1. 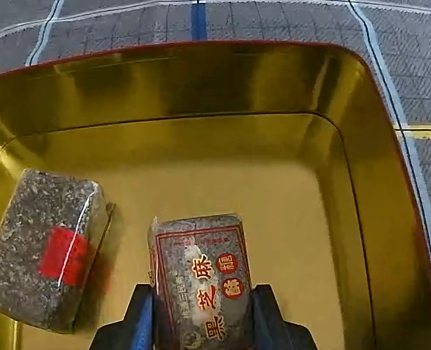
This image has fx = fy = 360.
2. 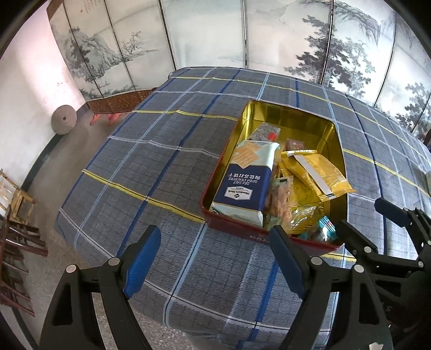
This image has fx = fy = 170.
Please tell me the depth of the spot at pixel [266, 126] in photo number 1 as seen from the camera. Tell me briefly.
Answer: Roughly 165 millimetres from the viewpoint.
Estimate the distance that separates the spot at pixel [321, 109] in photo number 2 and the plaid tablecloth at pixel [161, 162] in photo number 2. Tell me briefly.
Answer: About 408 millimetres, straight-line.
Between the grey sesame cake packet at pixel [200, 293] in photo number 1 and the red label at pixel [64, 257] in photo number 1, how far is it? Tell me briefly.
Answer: 49 millimetres or so.
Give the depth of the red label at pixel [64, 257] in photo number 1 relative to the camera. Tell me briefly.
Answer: Roughly 114 millimetres.
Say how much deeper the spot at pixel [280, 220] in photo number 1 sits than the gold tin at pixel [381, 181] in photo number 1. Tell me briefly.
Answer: Close to 29 millimetres.
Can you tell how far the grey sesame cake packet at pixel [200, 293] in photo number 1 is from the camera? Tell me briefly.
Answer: The depth is 105 millimetres.
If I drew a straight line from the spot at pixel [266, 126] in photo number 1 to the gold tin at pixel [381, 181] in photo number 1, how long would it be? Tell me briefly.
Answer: Somewhere around 63 millimetres.
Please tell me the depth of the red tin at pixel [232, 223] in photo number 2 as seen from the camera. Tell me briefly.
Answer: The depth is 169 millimetres.
